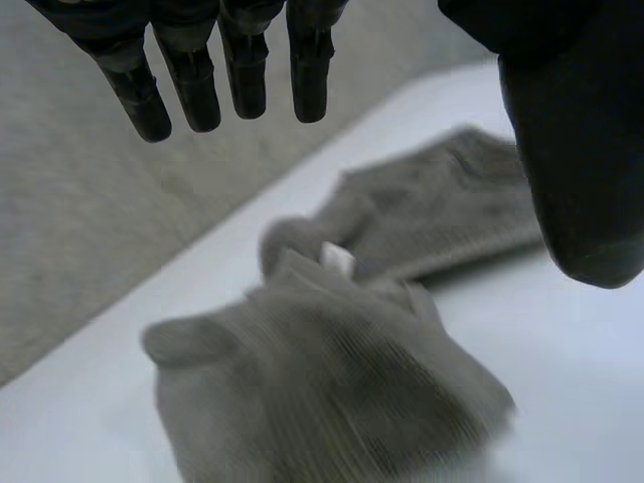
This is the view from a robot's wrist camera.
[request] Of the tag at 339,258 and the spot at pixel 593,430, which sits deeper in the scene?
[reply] tag at 339,258
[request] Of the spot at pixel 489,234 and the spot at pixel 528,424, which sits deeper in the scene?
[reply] spot at pixel 489,234
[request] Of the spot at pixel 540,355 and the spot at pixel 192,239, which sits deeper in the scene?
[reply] spot at pixel 192,239
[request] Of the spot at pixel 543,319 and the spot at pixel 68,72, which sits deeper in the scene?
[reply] spot at pixel 68,72
